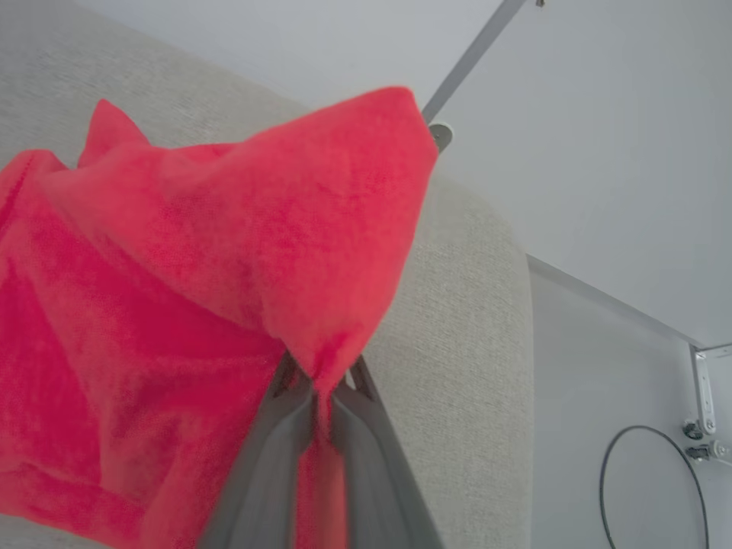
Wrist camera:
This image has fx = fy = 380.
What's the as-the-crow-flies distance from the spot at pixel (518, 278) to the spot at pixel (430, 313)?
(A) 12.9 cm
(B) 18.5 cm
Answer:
A
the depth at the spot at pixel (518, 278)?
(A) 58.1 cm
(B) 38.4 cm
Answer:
B
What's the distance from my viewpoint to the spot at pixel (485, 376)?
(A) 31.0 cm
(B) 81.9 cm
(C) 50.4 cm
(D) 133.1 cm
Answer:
A
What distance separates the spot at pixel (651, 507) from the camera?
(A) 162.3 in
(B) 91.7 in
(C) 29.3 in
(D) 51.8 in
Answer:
C
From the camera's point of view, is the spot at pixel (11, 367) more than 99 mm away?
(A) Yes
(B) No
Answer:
A
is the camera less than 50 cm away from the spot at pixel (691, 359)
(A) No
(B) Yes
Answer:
A
